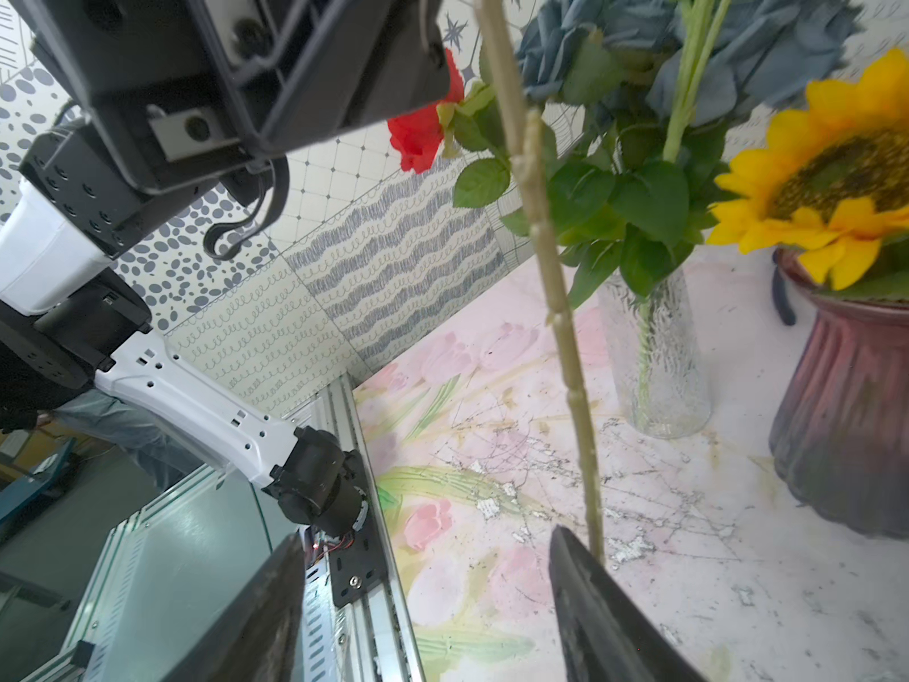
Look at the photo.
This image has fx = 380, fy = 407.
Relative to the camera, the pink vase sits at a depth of 23cm.
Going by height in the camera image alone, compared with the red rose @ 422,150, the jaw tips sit lower.
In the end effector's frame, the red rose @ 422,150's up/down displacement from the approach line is 7cm up.
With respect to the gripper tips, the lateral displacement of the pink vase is 27cm right.
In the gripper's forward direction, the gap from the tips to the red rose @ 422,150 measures 24cm.
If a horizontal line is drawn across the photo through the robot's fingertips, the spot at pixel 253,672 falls below it.
